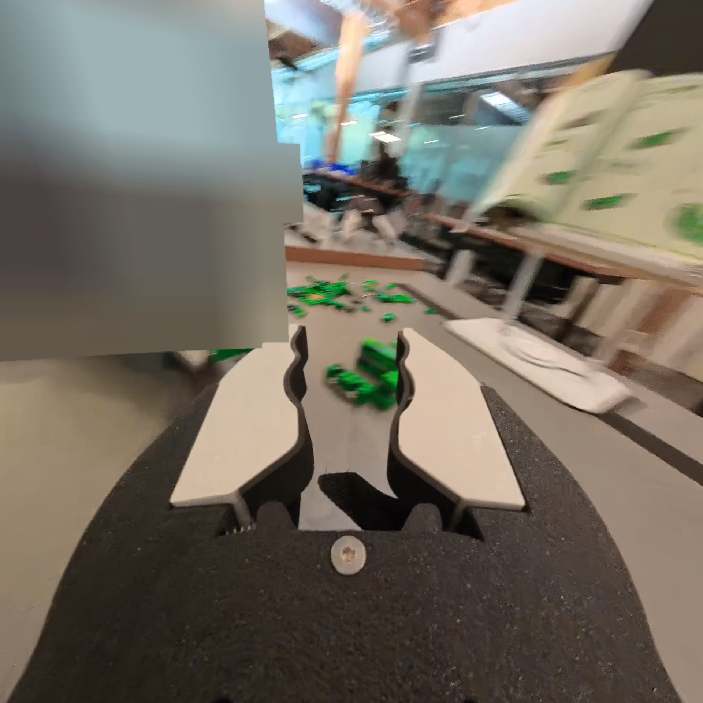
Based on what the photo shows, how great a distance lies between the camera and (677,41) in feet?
1.072

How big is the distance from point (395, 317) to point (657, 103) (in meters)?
0.376

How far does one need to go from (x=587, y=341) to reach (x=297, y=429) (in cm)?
370.7

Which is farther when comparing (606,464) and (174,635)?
(606,464)

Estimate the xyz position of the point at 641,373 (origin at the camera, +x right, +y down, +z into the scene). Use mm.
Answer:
(2425, 185, 2468)

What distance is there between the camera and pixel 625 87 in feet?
1.119

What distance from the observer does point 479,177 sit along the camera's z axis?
4.270 meters

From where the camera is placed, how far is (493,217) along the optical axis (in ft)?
1.450

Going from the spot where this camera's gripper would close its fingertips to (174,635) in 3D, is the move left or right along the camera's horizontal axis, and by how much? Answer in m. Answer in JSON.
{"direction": "left", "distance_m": 0.025}

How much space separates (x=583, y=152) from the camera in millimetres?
352

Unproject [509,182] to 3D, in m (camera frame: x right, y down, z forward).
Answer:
(0.199, -0.212, 0.371)

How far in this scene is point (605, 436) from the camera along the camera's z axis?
12.08 inches

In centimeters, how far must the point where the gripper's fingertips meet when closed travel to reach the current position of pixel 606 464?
28.6

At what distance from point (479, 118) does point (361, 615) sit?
563.3cm

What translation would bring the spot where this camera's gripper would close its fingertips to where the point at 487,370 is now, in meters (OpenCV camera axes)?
(0.173, 0.034, 0.232)

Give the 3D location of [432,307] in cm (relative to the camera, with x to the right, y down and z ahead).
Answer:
(15.1, -8.3, 55.0)

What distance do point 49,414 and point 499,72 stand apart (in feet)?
18.233

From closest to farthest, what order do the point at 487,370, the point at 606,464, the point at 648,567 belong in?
the point at 648,567
the point at 606,464
the point at 487,370

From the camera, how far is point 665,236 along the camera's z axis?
30.6 centimetres

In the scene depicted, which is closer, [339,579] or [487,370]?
[339,579]

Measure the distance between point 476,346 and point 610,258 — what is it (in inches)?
6.97

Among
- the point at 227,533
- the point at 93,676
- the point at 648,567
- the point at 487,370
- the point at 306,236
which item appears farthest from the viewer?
the point at 306,236

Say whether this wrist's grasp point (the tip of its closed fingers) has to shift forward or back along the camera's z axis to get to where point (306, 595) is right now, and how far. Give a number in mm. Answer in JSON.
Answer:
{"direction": "back", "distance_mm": 99}

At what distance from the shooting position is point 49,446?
0.558ft

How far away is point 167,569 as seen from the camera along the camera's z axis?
5.1 centimetres

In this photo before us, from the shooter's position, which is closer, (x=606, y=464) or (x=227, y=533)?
(x=227, y=533)

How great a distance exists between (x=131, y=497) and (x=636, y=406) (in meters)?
0.528
